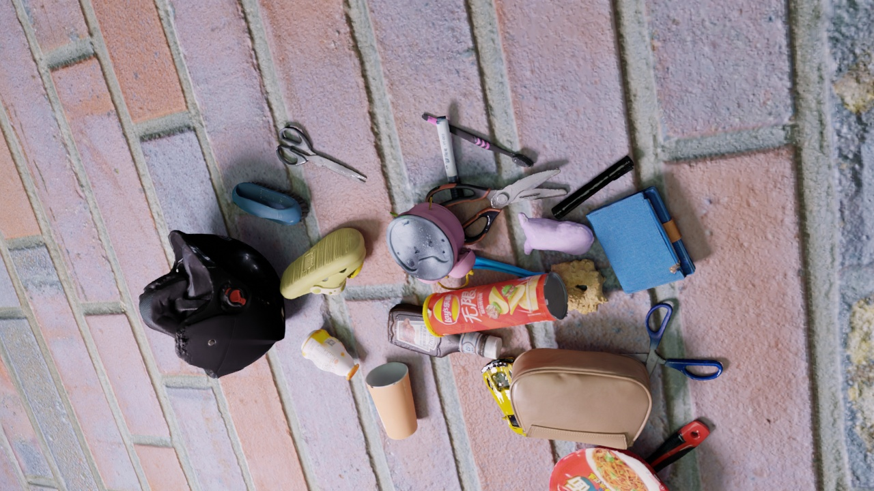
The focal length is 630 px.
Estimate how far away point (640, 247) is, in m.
0.843
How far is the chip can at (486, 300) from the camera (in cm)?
93.6
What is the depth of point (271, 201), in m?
1.069
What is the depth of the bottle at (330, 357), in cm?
115.7
